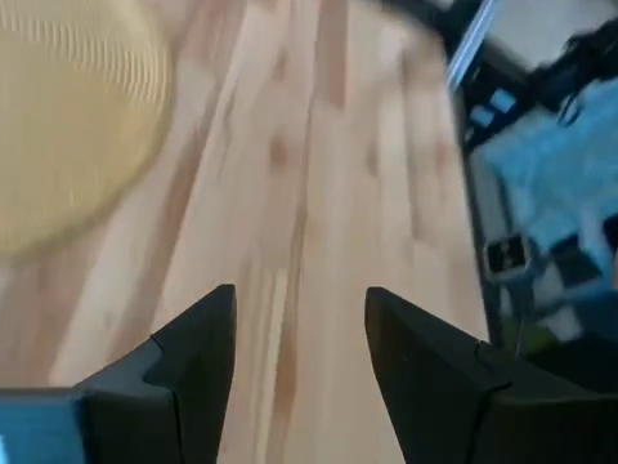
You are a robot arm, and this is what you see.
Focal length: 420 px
Tell the distance of the fingers tips to the round woven placemat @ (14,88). (Unit: cm) No need to be exact.
Answer: 26 cm
